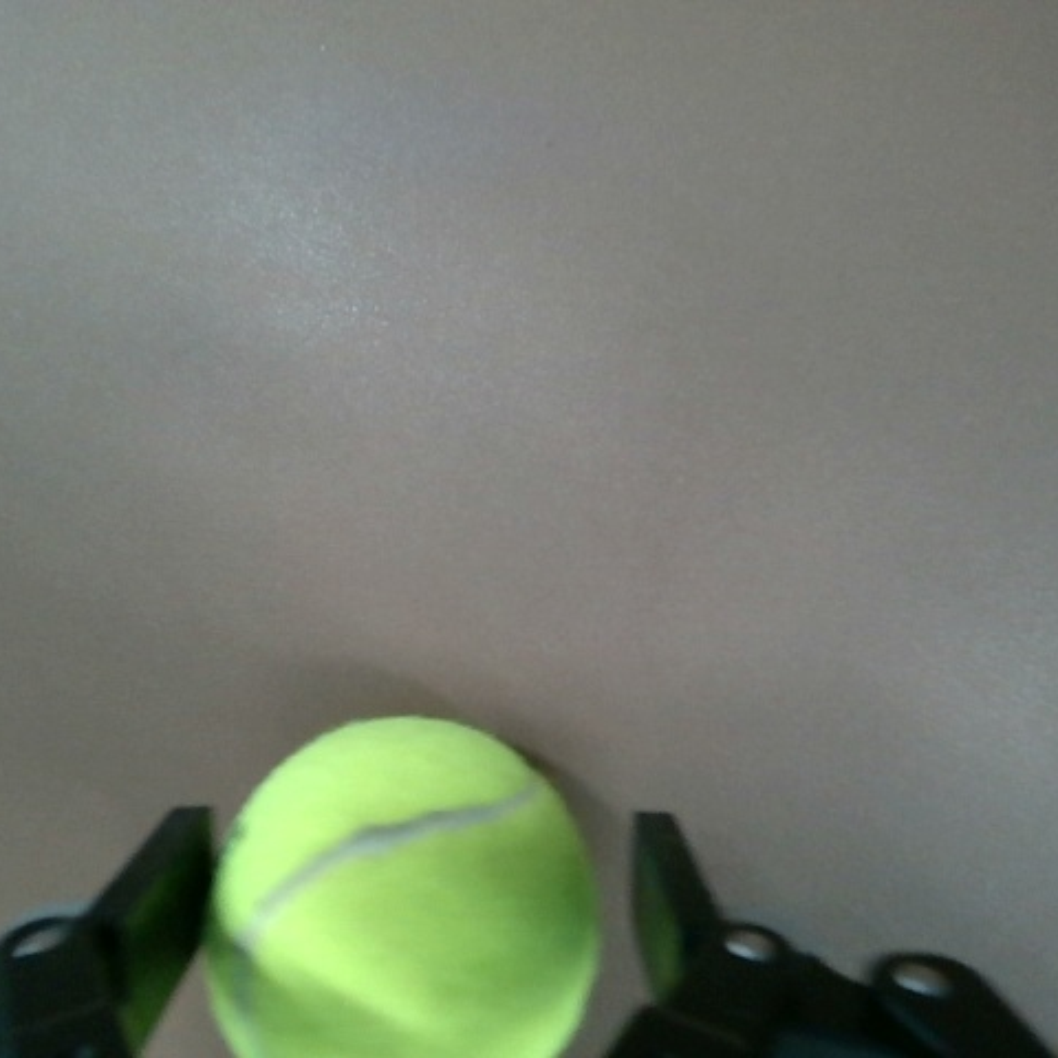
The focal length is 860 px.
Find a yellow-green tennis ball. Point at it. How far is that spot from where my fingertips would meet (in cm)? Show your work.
Where the fingertips would meet: pixel (429, 843), depth ≈ 16.4 cm
Yellow-green tennis ball: pixel (404, 909), depth ≈ 12.7 cm
Forward = object depth - fingertip depth = 12.7 - 16.4 = -3.7 cm
Right of the fingertips ≈ -0.1 cm
Down from the fingertips ≈ -0.4 cm
Distance = √(forward² + right² + down²) = √((-3.7)² + (-0.1)² + (-0.4)²) = 3.7 cm
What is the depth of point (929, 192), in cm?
17.3
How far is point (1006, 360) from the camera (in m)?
0.172
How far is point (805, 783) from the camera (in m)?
0.176
